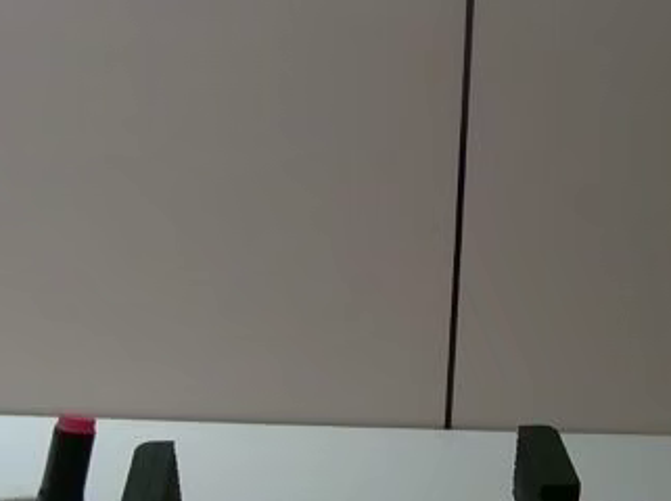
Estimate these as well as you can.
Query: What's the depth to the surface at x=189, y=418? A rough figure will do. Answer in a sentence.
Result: The camera is separated from the surface at x=189, y=418 by 22 inches.
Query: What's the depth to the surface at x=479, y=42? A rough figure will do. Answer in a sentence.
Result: The camera is separated from the surface at x=479, y=42 by 18 inches.
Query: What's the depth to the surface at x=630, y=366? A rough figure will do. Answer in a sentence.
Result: The camera is separated from the surface at x=630, y=366 by 20 inches.
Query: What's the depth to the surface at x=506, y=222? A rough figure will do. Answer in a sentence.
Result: The camera is separated from the surface at x=506, y=222 by 19 inches.
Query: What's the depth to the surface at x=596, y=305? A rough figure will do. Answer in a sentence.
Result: The camera is separated from the surface at x=596, y=305 by 20 inches.
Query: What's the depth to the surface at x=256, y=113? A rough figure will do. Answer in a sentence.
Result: The camera is separated from the surface at x=256, y=113 by 19 inches.
